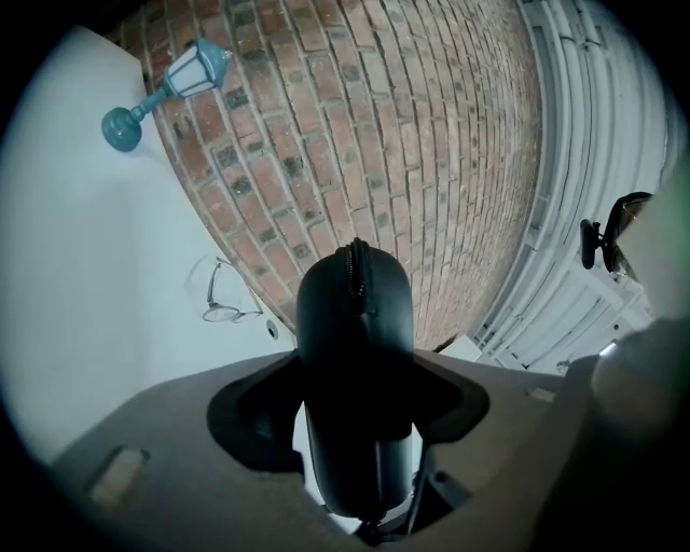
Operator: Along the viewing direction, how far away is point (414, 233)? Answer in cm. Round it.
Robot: 51
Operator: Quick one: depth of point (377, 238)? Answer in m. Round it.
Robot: 0.47
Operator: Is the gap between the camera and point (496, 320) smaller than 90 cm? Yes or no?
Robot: No
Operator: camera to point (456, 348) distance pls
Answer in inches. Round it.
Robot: 52
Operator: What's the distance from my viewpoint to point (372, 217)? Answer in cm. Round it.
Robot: 43
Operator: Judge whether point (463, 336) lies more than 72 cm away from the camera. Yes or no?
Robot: Yes
